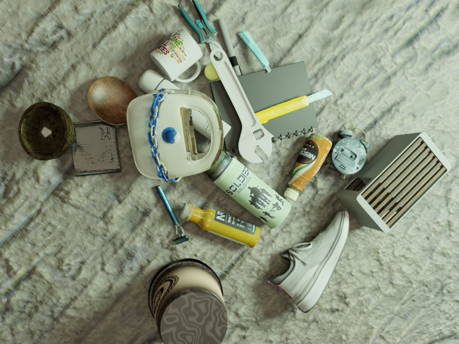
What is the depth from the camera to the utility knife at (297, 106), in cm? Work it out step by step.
Opposite edges: (257, 119), (329, 90)
Physical span parallel to the image plane ≈ 18.2 cm
Apparent span = √((329 − 257)² + (119 − 90)²) = 78 px
Focal length ≈ 460 px
Distance from the camera = focal length × physical span / apparent span = 460 × 18.2 / 78 = 107.3 cm
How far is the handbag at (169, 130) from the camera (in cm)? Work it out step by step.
Opposite edges: (129, 135), (223, 135)
Physical span parallel to the image plane ≈ 20.0 cm
Apparent span = 223 − 129 = 94 px
Distance from the camera = focal length × physical span / apparent span = 460 × 20.0 / 94 = 97.9 cm
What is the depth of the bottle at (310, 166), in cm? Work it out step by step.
Opposite edges: (324, 136), (287, 198)
Physical span parallel to the image plane ≈ 17.3 cm
Apparent span = √((324 − 287)² + (198 − 136)²) = 72 px
Distance from the camera = focal length × physical span / apparent span = 460 × 17.3 / 72 = 110.5 cm
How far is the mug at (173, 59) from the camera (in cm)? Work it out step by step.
Opposite edges: (165, 41), (195, 78)
Physical span parallel to the image plane ≈ 10.7 cm
Apparent span = √((195 − 165)² + (78 − 41)²) = 48 px
Distance from the camera = focal length × physical span / apparent span = 460 × 10.7 / 48 = 102.5 cm
